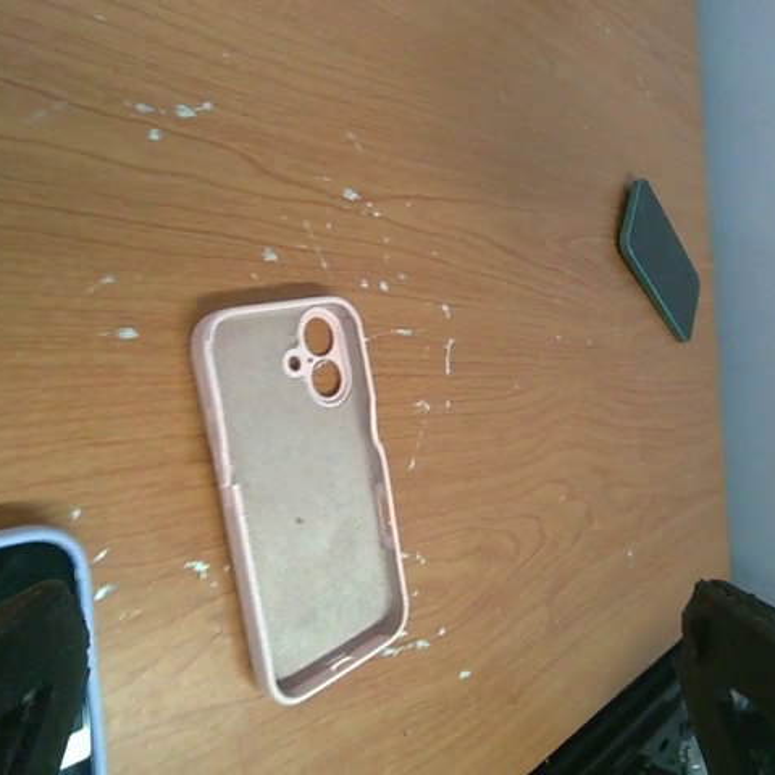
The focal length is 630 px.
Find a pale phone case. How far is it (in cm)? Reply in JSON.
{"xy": [301, 464], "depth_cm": 25.3}
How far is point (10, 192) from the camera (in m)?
0.19
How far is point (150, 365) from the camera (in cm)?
21.5
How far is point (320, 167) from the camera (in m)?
0.27
